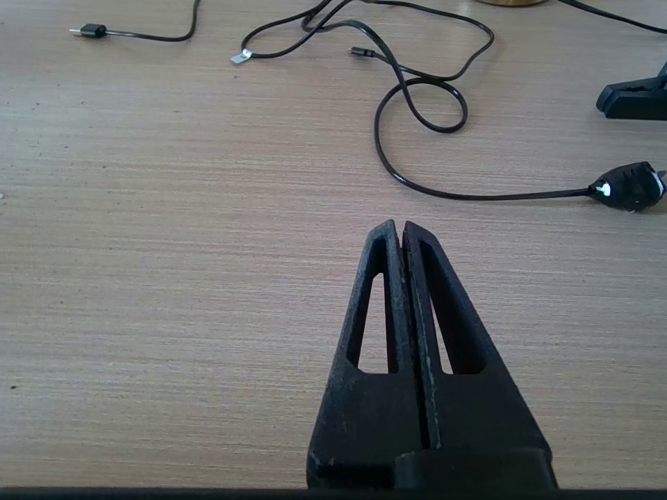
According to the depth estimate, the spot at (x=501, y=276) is 0.30 m from the camera.
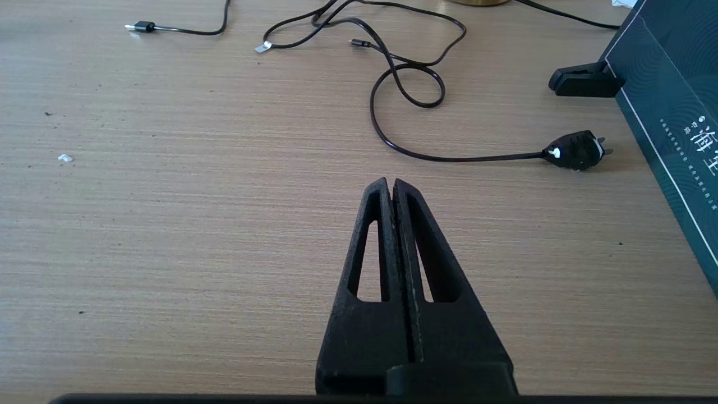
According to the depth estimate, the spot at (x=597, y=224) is 0.32 m from the camera.
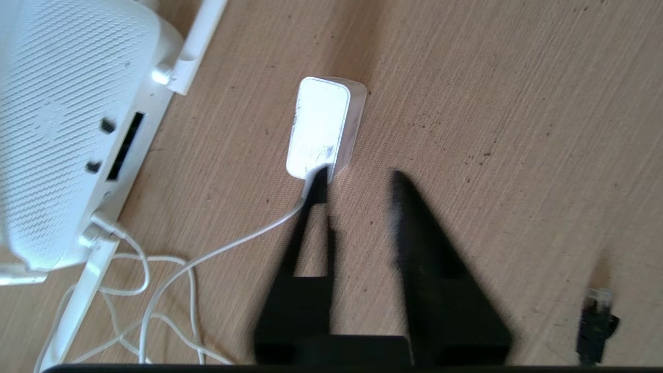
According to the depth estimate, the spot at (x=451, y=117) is 0.21 m from the camera.
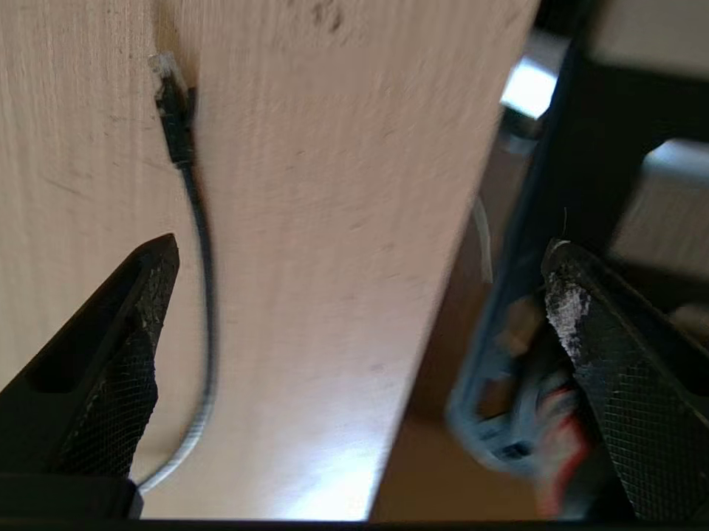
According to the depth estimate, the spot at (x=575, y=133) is 0.22 m from the camera.
